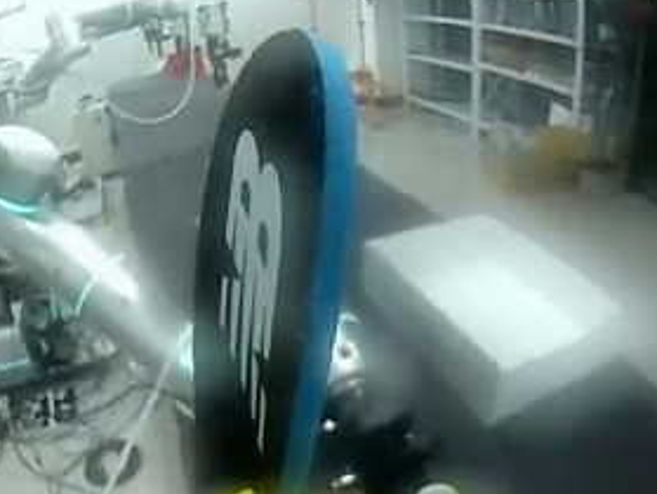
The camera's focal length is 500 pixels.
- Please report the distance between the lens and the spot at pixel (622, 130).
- The distance between the lens and the spot at pixel (622, 130) is 321 cm.
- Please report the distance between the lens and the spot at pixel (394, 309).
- The distance between the lens and the spot at pixel (394, 309) is 81 cm.
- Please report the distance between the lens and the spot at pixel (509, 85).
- The distance between the lens and the spot at pixel (509, 85) is 396 cm.
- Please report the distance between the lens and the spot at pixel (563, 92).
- The distance between the lens and the spot at pixel (563, 92) is 329 cm.
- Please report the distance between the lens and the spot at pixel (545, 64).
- The distance between the lens and the spot at pixel (545, 64) is 344 cm.
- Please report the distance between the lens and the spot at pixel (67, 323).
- The distance between the lens and the spot at pixel (67, 323) is 193 cm.
